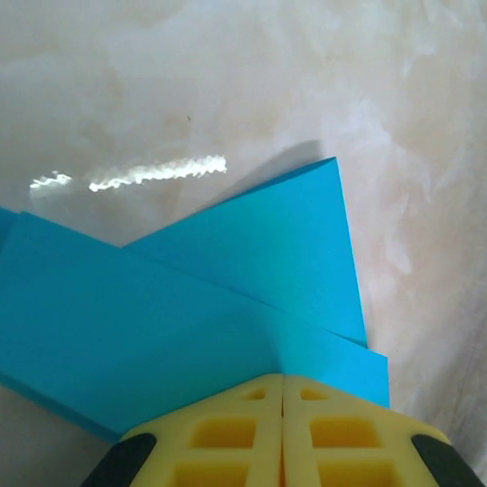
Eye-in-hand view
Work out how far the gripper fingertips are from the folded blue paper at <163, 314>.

3.9 centimetres

